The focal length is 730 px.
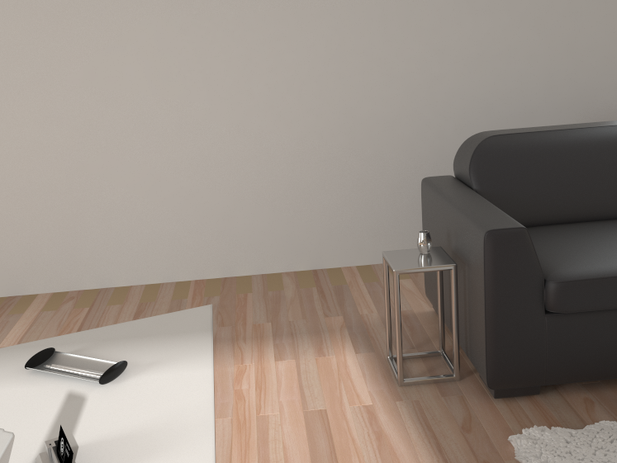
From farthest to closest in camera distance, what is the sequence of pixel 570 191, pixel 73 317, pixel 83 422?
pixel 73 317, pixel 570 191, pixel 83 422

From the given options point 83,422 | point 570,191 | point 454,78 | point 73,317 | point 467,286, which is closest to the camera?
point 83,422

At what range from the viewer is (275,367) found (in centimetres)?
306

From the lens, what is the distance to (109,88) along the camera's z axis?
12.5 ft

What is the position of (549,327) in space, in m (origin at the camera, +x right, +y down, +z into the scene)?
(0.85, 0.33, 2.62)

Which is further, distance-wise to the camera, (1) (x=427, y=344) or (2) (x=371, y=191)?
(2) (x=371, y=191)

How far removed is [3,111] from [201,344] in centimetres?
271

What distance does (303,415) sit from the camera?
2.69 meters

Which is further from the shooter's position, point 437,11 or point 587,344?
point 437,11

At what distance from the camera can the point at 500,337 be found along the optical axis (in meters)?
2.61

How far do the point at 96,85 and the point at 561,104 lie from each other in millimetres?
2564

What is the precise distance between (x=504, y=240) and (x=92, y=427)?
5.28ft

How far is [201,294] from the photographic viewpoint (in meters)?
3.93

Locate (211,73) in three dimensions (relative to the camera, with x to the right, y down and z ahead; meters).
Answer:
(-0.52, -0.85, 3.84)

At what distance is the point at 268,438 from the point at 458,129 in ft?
7.19

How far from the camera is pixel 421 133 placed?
13.2 feet

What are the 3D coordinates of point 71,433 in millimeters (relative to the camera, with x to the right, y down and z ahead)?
(-425, 360, 1329)

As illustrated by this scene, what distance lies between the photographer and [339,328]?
340 cm

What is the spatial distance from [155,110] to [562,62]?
7.39 ft

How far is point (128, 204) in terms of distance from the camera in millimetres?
4000

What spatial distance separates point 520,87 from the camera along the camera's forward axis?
158 inches

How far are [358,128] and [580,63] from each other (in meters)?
1.29

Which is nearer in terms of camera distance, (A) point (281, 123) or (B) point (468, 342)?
(B) point (468, 342)
